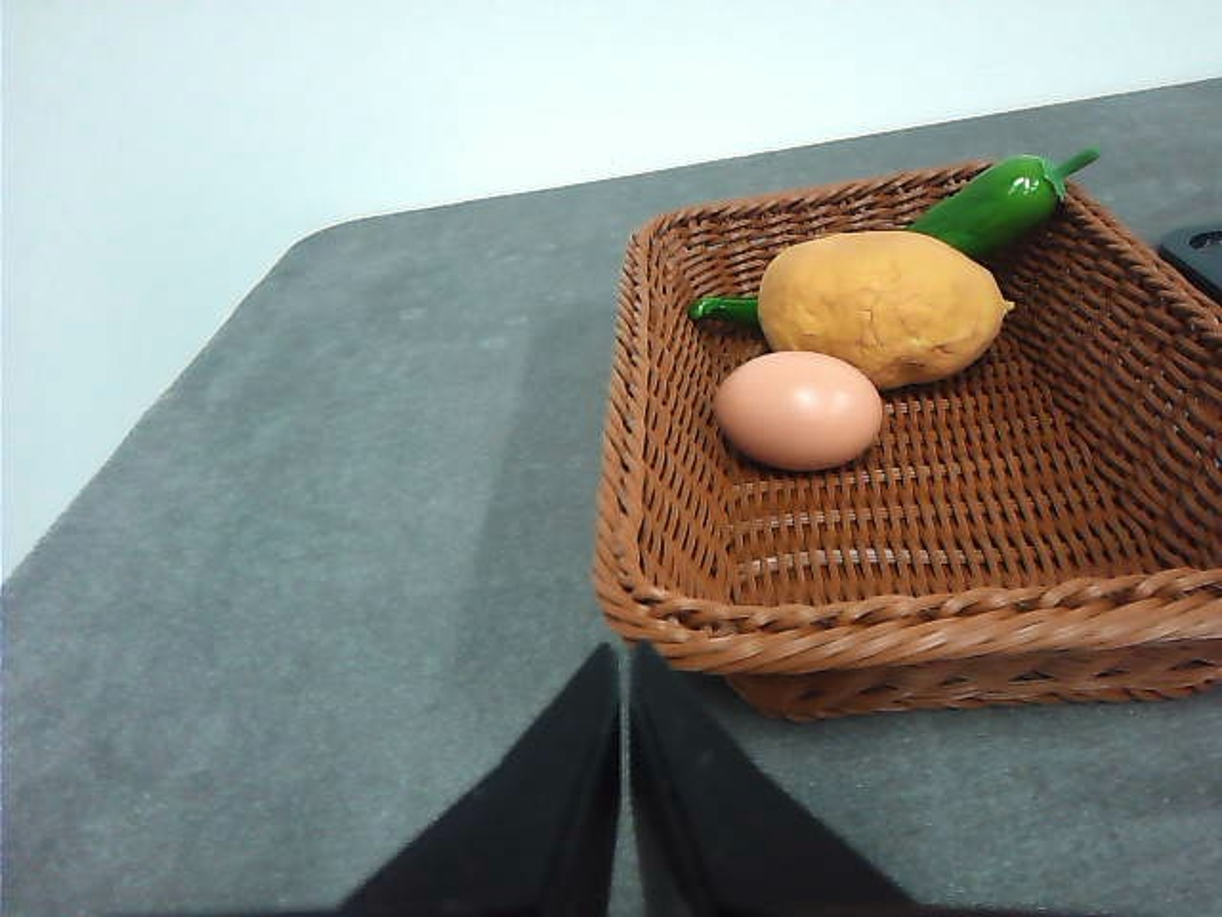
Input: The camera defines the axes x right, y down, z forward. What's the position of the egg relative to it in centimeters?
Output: 6.2, -1.7, 30.0
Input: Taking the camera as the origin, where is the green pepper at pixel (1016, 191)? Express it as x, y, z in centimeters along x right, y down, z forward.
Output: 16.1, -11.0, 35.8
